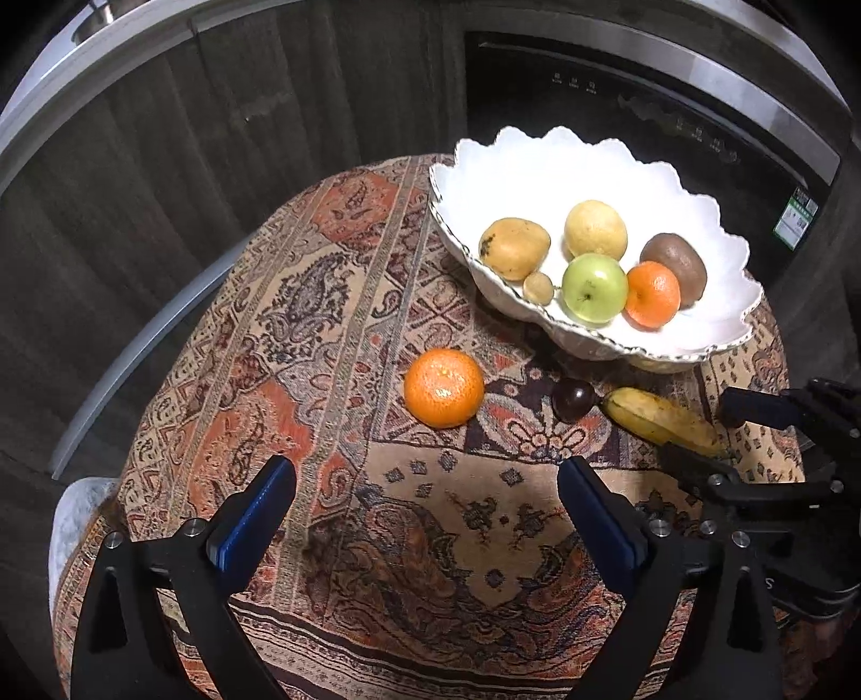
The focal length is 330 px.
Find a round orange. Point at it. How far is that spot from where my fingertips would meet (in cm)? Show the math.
Where the fingertips would meet: at (425, 452), depth ≈ 13.1 cm
Round orange: at (444, 385), depth ≈ 17.5 cm
Forward = object depth - fingertip depth = 17.5 - 13.1 = 4.4 cm
Right of the fingertips ≈ 1.0 cm
Down from the fingertips ≈ -2.5 cm
Distance = √(forward² + right² + down²) = √(4.4² + 1.0² + (-2.5)²) = 5.2 cm
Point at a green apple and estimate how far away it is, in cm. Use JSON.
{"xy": [593, 280], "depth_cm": 18.7}
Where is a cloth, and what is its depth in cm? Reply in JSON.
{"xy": [425, 565], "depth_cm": 15.5}
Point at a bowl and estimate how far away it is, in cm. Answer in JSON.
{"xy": [530, 178], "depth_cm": 27.9}
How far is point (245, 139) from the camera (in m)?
0.298
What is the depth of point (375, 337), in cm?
23.2
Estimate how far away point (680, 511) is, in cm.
14.9
